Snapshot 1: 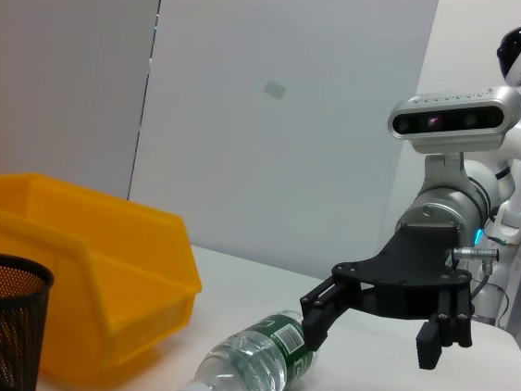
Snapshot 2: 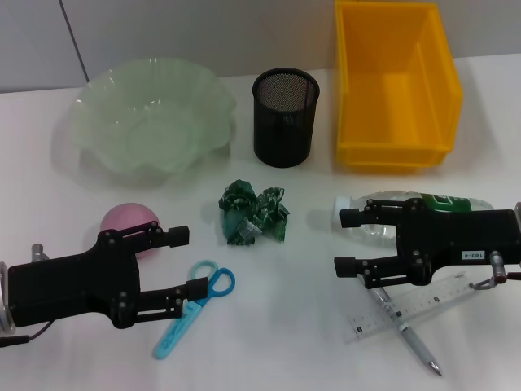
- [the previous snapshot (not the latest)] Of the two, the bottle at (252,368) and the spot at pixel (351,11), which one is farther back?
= spot at pixel (351,11)
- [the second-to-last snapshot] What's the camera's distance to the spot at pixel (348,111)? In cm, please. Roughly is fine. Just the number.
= 82
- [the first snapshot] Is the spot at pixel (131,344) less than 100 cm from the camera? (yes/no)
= yes
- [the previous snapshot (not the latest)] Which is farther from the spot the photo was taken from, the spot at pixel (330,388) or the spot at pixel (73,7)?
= spot at pixel (73,7)
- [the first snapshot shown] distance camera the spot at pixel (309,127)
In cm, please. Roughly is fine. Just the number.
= 83
